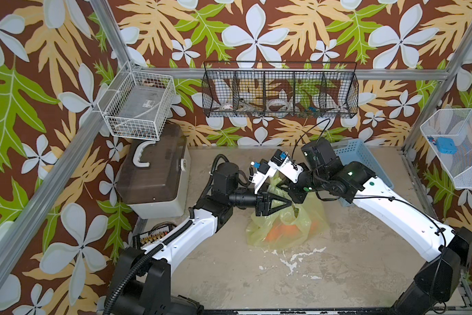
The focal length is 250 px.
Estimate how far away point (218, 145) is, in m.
1.26
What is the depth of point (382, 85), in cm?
100.5
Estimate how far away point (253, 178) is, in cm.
69.2
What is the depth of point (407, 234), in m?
0.48
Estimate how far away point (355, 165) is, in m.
0.56
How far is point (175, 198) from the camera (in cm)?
88.9
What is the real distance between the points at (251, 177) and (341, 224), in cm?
46.9
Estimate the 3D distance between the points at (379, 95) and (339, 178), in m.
0.68
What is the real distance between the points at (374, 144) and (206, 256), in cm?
93.6
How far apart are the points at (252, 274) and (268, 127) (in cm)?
65.0
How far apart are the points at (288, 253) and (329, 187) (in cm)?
43.3
